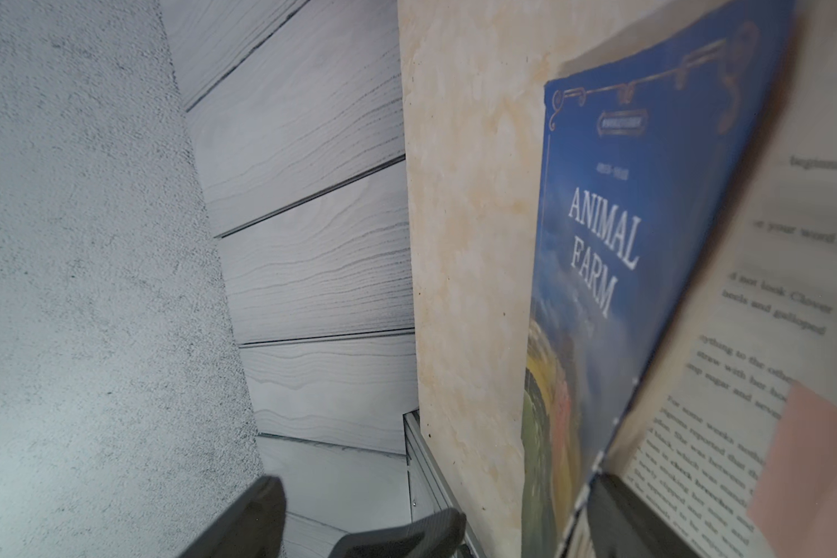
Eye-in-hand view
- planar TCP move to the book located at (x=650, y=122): Right by 76 mm; up by 69 mm
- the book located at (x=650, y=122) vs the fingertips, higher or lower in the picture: Higher
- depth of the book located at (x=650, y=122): 143 mm
